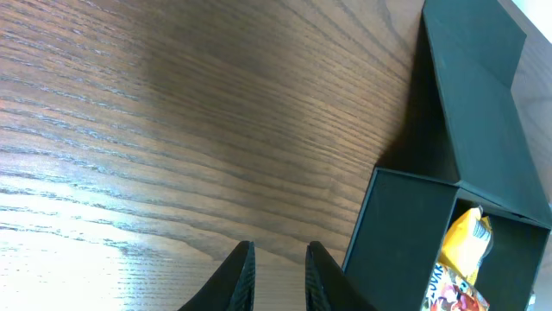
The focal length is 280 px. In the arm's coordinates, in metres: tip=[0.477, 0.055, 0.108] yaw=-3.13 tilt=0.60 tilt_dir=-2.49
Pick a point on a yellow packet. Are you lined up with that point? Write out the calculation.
Yellow packet: at (468, 236)
Going straight down, the gripper lands at: (197, 187)
Gap right in the image ≈ 0.257 m
Gap up in the image ≈ -0.066 m
Image right, in the arm's axes = (cos(yaw), sin(yaw)) = (cos(-3.13), sin(-3.13)) = (-1.000, -0.012)
Image up, in the arm's axes = (-sin(yaw), cos(yaw)) = (0.012, -1.000)
Move = gap right × image right + gap up × image up = 0.257 × (-1.000, -0.012) + (-0.066) × (0.012, -1.000) = (-0.258, 0.063) m
Goal = tip + move = (0.477, 0.055) + (-0.258, 0.063) = (0.219, 0.118) m
Distance to move = √((-0.258)² + 0.063²) = 0.266 m
Lined up (within 0.02 m)? 0.266 ≥ 0.02, so no
